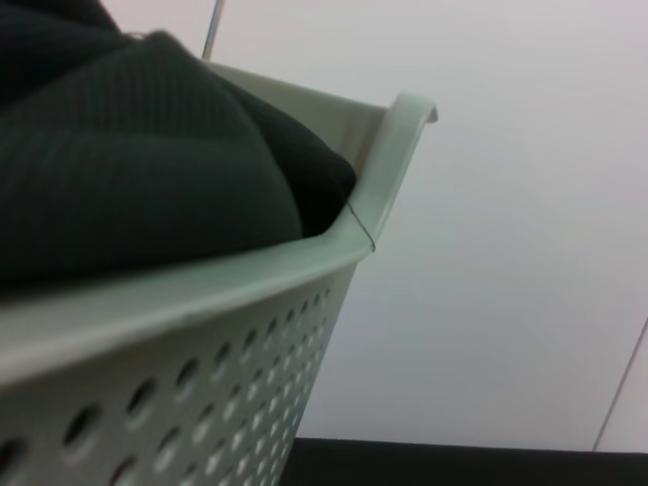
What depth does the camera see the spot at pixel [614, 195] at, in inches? The spot at pixel [614, 195] sits about 17.3 inches away.
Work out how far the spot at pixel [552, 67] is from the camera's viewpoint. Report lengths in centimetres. That's 39.9 centimetres.
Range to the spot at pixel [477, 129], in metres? It's about 0.393 metres away.
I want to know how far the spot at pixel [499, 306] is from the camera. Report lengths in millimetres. The spot at pixel [499, 306] sits about 432 millimetres away.
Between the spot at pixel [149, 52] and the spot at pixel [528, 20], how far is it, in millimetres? Straight line: 362 millimetres.
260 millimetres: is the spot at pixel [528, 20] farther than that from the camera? Yes.
